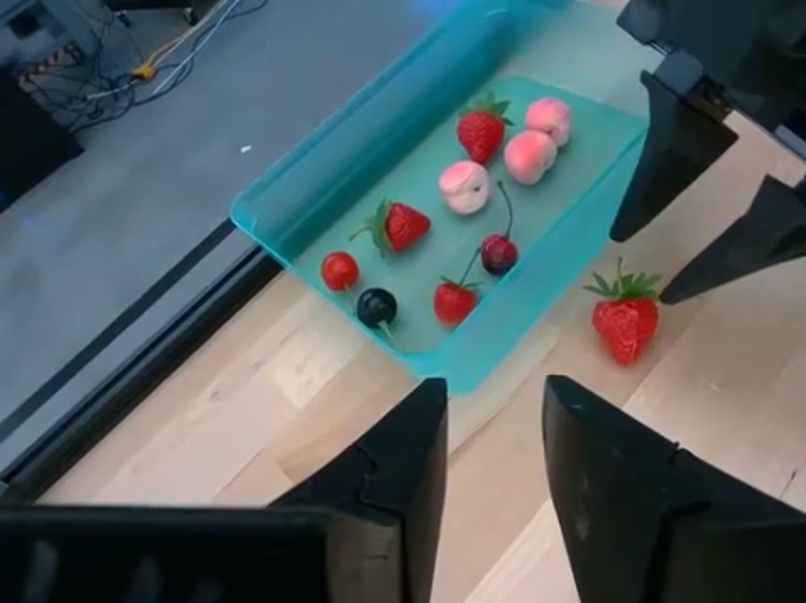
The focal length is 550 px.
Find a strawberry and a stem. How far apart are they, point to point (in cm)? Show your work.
Strawberry: pixel (624, 313), depth ≈ 27.5 cm
Stem: pixel (507, 195), depth ≈ 36.9 cm
Offset across the image ≈ 9.1 cm
Depth offset = 36.9 - 27.5 = 9.4 cm
Total distance = √(offset across the image² + depth offset²) = √(9.1² + 9.4²) = 13.1 cm
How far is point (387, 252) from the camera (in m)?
0.363
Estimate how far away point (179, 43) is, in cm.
258.4
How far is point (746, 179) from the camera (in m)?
0.325
